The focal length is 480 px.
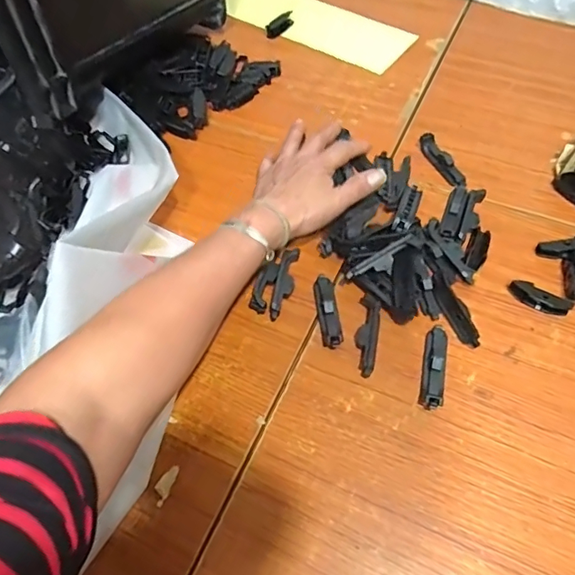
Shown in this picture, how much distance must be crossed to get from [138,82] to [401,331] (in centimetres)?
44.9

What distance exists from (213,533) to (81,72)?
1.572ft

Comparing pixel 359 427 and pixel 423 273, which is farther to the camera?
pixel 423 273

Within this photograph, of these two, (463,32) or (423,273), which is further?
(463,32)

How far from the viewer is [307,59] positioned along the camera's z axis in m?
0.649

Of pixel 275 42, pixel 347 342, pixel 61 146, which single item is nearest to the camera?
pixel 347 342

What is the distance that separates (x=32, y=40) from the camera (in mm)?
465

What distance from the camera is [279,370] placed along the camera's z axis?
16.74 inches

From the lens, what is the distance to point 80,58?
0.517 m

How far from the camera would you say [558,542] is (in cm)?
34.1

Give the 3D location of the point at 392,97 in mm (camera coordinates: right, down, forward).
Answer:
(129, -233, 593)

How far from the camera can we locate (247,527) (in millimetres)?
361

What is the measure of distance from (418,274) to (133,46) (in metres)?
0.428

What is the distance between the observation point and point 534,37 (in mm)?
629

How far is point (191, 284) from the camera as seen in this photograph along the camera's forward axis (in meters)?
0.364

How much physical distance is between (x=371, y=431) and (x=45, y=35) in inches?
18.84

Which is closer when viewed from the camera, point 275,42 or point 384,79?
point 384,79

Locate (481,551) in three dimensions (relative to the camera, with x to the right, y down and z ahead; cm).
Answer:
(13.8, 18.8, 34.3)

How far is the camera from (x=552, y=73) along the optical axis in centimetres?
59.4

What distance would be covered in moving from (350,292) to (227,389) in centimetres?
14.6

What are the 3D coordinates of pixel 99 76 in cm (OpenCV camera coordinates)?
(-21.5, -24.2, 55.8)

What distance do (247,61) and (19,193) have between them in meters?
0.336

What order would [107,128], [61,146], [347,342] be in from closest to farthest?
[347,342] < [61,146] < [107,128]
